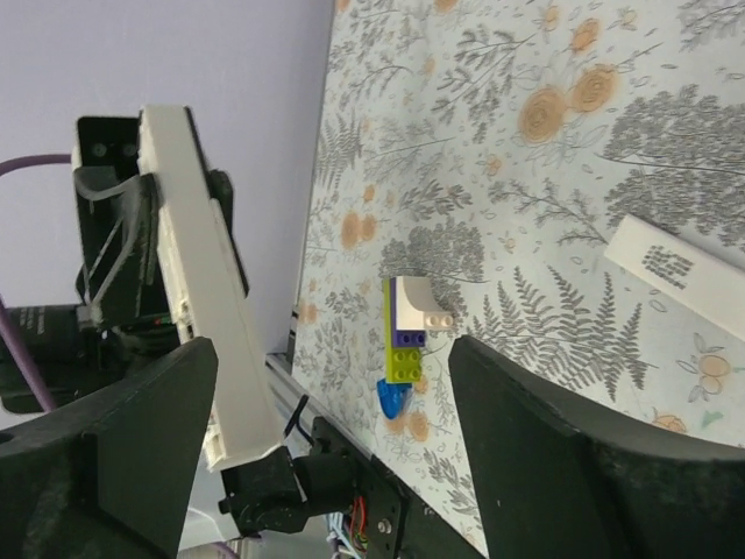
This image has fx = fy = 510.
(1) How far forward along the gripper's pointing direction does the remote control at [728, 294] sit relative to the gripper's fingertips (centimeters)? A rough figure will do.
Solution: 7 cm.
(2) how far left or right do the fingers have to go to be in line with the remote control at [728, 294]
Answer in centimeters. A rough figure will do.
Solution: 20 cm to the right.
